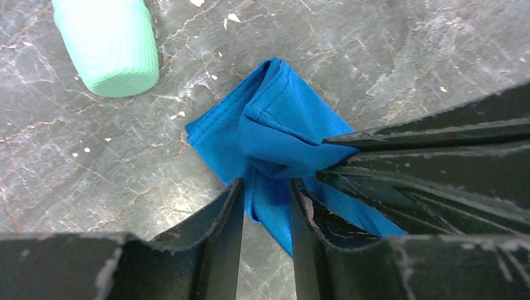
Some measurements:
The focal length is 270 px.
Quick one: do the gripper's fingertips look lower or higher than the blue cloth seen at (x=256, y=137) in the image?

lower

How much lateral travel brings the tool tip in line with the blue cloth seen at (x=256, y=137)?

3 mm left

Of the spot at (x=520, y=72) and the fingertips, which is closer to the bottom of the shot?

the fingertips

